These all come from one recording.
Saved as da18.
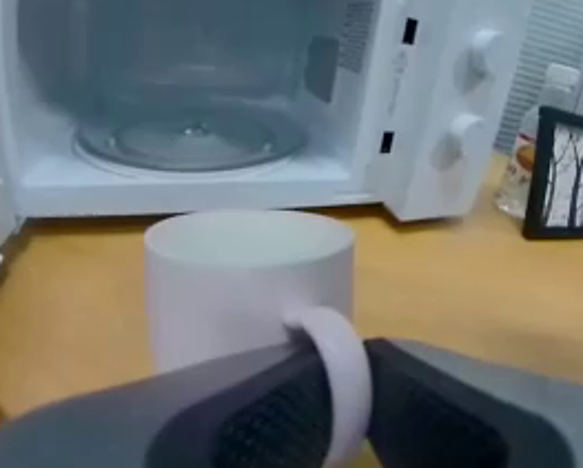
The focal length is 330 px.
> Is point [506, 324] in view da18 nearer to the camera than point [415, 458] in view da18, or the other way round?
point [415, 458] in view da18
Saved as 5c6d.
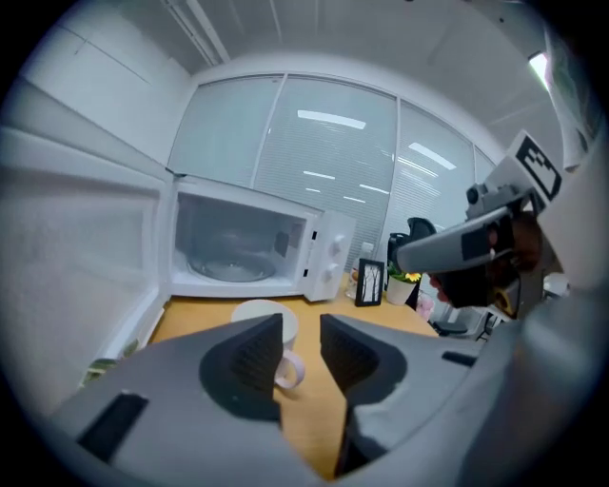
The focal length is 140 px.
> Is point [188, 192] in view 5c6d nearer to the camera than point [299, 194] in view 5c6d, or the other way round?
point [188, 192] in view 5c6d
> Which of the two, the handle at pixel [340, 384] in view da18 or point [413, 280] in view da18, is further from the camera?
point [413, 280] in view da18
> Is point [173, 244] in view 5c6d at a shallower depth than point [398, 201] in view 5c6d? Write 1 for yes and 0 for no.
1
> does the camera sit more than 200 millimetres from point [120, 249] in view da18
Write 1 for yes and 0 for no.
1
